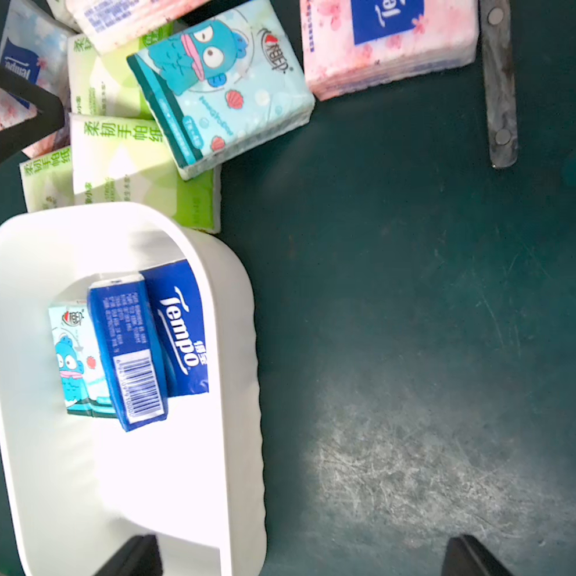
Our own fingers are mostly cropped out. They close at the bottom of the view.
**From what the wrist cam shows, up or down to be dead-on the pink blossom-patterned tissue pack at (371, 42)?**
up

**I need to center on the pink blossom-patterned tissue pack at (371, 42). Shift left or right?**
right

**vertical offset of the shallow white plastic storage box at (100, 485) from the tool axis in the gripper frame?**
down: 14.1 cm

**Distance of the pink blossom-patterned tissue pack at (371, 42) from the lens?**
about 16.8 cm

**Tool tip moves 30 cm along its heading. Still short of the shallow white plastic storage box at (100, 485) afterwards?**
no

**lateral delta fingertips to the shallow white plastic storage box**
left: 15.3 cm

